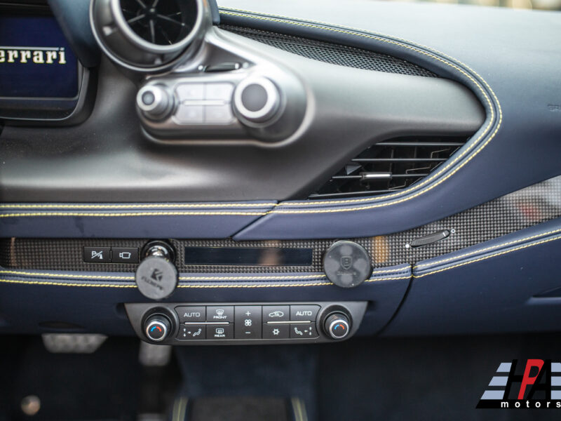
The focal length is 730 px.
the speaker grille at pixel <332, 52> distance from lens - 717mm
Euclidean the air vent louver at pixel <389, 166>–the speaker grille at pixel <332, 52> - 126mm
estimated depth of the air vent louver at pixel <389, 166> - 709mm
